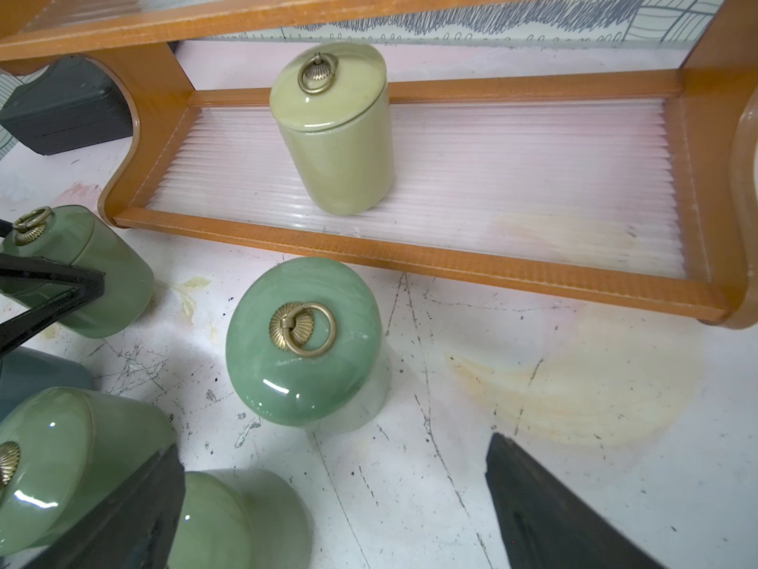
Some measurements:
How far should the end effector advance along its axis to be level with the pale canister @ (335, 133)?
5.9 inches more.
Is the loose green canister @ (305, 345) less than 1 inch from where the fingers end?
no
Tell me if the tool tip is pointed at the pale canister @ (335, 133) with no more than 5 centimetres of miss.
no
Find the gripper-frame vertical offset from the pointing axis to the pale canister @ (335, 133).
The gripper should go 2.9 inches up.
